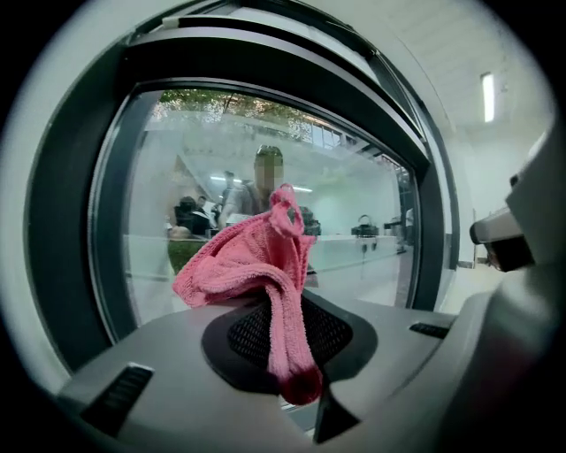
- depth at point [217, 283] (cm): 7.0
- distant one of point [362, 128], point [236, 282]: point [362, 128]
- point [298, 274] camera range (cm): 9.1
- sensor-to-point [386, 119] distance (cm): 22.2
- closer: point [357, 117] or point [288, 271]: point [288, 271]
